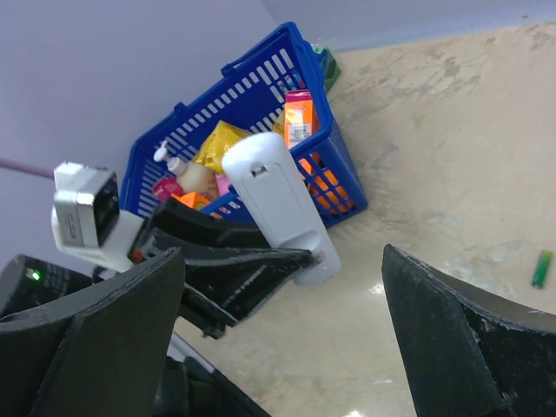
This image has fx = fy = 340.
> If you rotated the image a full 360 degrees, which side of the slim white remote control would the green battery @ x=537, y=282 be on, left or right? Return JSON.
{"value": "right"}
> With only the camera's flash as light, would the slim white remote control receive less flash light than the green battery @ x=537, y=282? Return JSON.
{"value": "no"}
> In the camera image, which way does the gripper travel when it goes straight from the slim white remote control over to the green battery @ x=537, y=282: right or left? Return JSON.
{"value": "right"}
